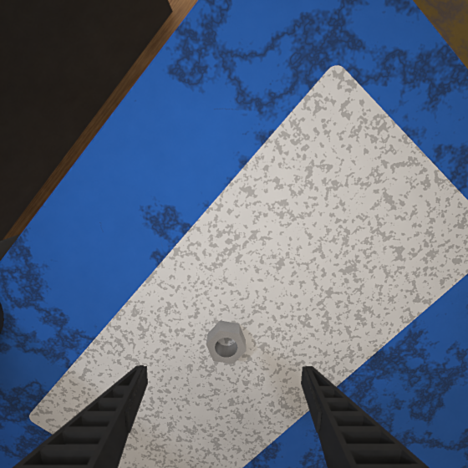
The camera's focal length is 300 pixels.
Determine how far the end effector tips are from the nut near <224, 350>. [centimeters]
12.1 centimeters

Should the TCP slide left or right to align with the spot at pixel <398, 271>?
right

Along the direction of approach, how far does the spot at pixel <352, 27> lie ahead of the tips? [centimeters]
10.8 centimeters

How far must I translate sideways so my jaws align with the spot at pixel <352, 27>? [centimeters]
right: 9.4 centimeters

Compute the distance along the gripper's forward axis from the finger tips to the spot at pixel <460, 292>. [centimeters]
10.9 centimeters

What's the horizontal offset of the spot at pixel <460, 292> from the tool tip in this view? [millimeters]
right: 215 millimeters

